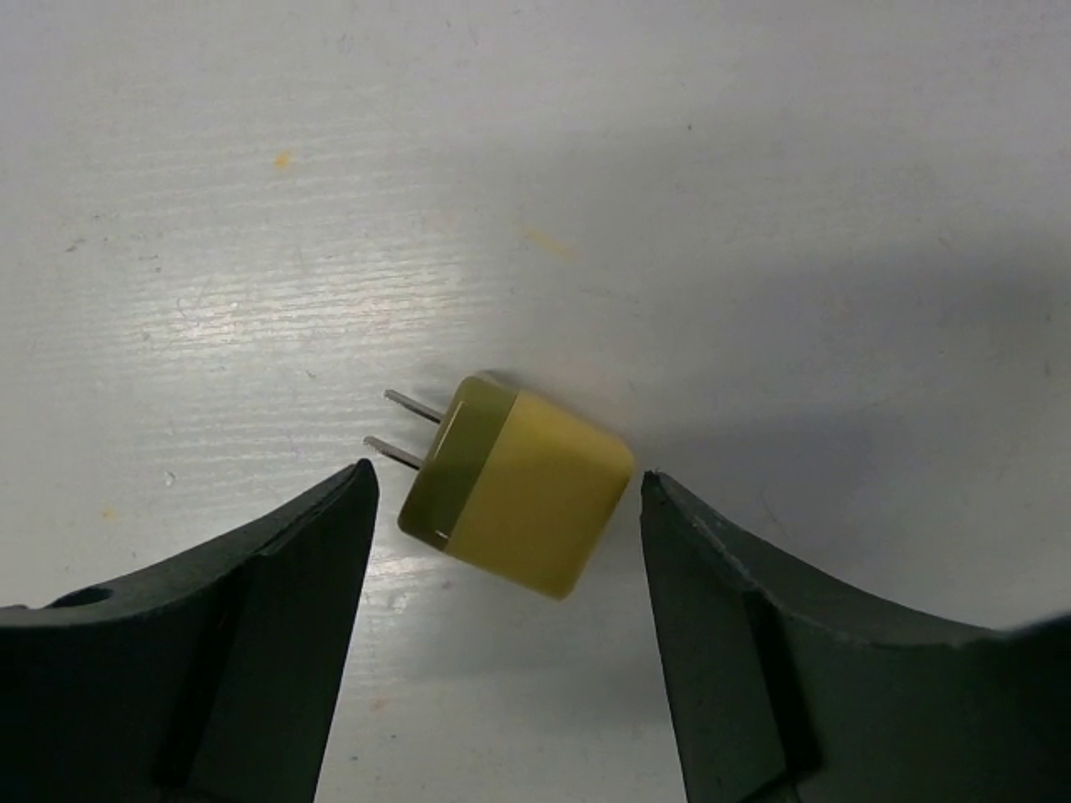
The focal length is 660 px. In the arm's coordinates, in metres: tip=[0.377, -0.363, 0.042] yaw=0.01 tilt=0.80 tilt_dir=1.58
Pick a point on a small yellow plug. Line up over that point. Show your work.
Small yellow plug: pixel (519, 485)
Where the gripper would land: (507, 482)
Offset right in the picture ≈ 0.003 m
Offset up in the picture ≈ -0.001 m
Picture right, in the arm's axes = (cos(yaw), sin(yaw)) = (cos(0.01), sin(0.01)) = (1.000, 0.010)
Picture up, in the arm's axes = (-sin(yaw), cos(yaw)) = (-0.010, 1.000)
Move = offset right × picture right + offset up × picture up = 0.003 × (1.000, 0.010) + (-0.001) × (-0.010, 1.000) = (0.003, -0.001) m
Goal = tip + move = (0.377, -0.363) + (0.003, -0.001) = (0.380, -0.364) m
Length of the move = √(0.003² + (-0.001)²) = 0.003 m
Lined up before the move (within 0.02 m)? 0.003 < 0.02, so yes
